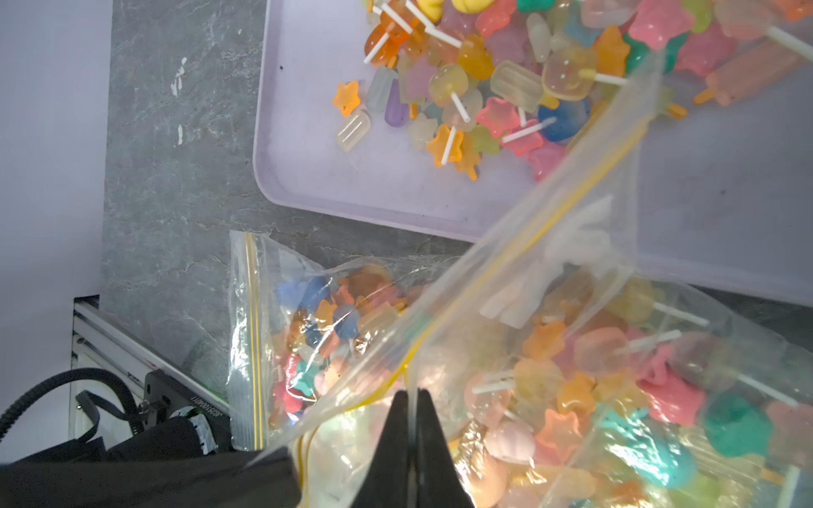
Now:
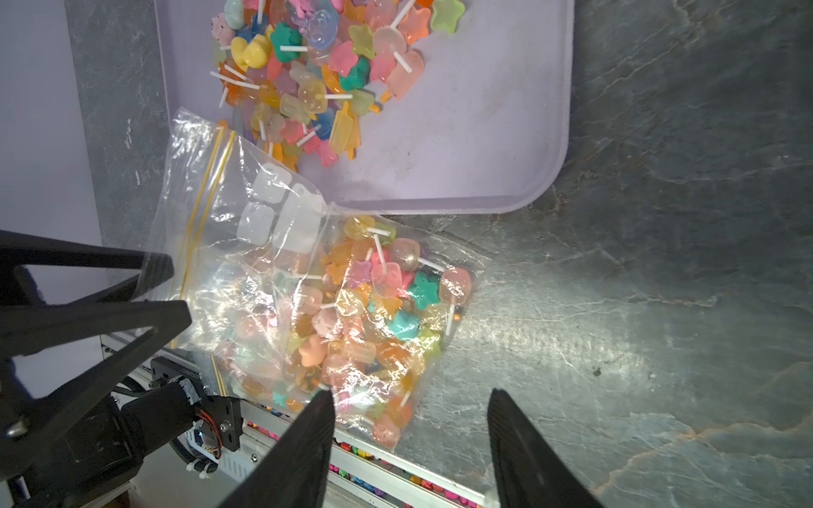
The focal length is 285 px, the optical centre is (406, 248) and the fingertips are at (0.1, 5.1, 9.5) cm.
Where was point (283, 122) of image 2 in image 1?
[481, 102]
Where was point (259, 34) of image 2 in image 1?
out of view
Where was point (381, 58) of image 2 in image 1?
[717, 36]
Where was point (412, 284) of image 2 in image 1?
[711, 409]
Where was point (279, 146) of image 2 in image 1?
[460, 137]
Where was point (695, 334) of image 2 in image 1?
out of view
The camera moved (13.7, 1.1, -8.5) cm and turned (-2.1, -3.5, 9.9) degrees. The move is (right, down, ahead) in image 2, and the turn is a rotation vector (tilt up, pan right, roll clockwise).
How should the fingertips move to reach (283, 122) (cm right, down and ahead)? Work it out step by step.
In image 1: (481, 102)
Lens distortion: small
With the camera's turn undone = (481, 102) rotated by (2.1, 3.5, -9.9) degrees = (473, 73)
Parallax in x = 473 - 283 = 190 px
Pixels from centre = 473 - 406 = 67 px
Depth = (focal length · move right - pixels from centre · move ahead) / parallax = (285 · 13.7 - 67 · (-8.5)) / 190 = (3904.5 - (-569.5)) / 190 = 4474 / 190 = 23.5 cm
Right of the camera ≈ -10.2 cm
Down from the camera ≈ -9.7 cm
Offset = (right, down, depth) - fingertips = (-10.2, -9.7, 23.5) - (0.1, 5.1, 9.5) = (-10.3, -14.8, 14.0) cm
Between the fingers? no
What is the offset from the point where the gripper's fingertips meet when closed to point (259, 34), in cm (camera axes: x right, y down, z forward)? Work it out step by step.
In image 1: out of view, so can't triangulate
Estimated depth ≈ 22.1 cm
Right of the camera ≈ -11.5 cm
Down from the camera ≈ -15.5 cm
Offset = (right, down, depth) - fingertips = (-11.5, -15.5, 22.1) - (0.1, 5.1, 9.5) = (-11.6, -20.6, 12.6) cm
Between the fingers? no
